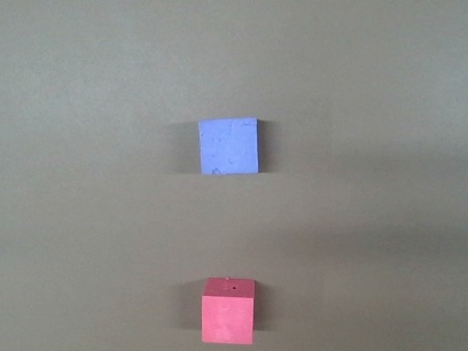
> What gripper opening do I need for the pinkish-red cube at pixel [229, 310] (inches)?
2.4in
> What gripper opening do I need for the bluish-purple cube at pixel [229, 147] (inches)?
2.5in
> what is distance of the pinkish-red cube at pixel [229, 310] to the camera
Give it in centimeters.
51.9cm
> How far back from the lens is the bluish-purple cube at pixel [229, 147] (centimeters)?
47.7cm
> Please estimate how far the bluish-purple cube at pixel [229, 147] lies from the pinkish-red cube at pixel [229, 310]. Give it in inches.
7.4in
